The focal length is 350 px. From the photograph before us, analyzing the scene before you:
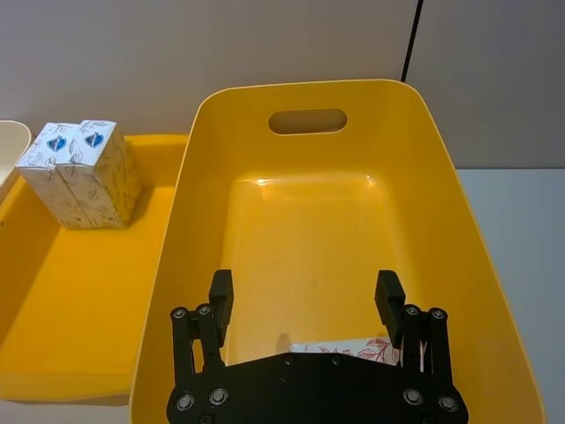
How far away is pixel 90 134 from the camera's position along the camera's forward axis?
0.320 m

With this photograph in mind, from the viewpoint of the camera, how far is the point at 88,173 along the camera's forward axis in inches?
12.07

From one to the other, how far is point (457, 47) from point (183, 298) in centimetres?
30.6

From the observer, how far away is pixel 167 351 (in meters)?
0.202

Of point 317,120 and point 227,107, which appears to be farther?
point 317,120

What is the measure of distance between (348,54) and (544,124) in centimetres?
22.1

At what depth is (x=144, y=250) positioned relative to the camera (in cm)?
36.2

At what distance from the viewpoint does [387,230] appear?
362 millimetres

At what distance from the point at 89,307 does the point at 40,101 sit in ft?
0.738

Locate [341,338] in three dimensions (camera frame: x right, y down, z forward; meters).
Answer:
(0.050, 0.110, 0.301)

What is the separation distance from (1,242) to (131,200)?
122mm

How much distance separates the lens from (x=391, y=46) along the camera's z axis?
0.300 m

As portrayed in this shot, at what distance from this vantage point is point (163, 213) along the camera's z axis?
38.9cm

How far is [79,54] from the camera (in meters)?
0.319

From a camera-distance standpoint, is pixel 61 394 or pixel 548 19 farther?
pixel 548 19

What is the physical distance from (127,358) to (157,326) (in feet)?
0.422

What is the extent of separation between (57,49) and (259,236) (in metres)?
0.258

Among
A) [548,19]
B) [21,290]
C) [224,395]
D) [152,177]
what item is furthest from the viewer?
[152,177]

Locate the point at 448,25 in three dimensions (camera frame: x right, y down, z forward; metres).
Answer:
(0.135, -0.154, 0.282)

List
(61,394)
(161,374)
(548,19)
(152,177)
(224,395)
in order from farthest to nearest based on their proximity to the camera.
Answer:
(152,177) → (548,19) → (61,394) → (161,374) → (224,395)

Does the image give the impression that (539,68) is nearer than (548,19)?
No

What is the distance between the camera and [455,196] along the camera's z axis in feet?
0.813

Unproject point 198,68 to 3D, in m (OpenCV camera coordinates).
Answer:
(-0.081, -0.136, 0.326)
